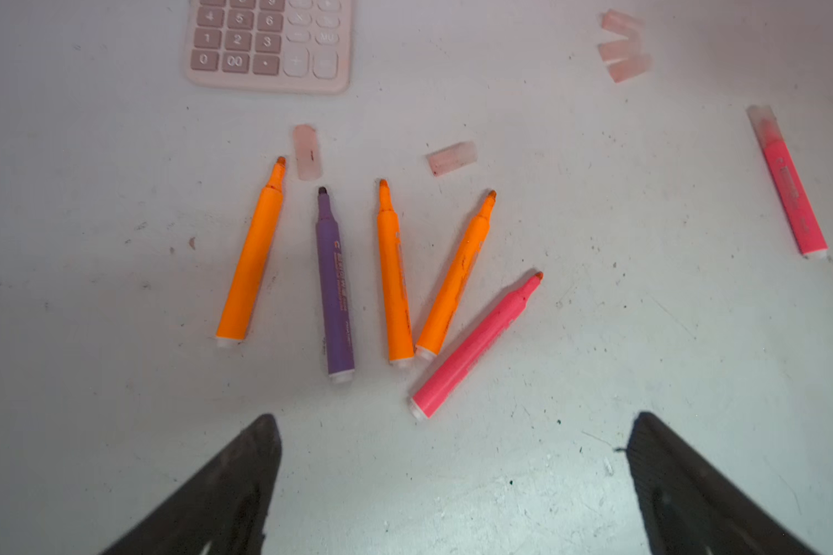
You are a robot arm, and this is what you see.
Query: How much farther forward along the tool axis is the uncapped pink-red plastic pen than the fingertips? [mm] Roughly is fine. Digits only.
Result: 121
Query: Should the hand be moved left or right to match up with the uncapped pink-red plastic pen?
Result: right
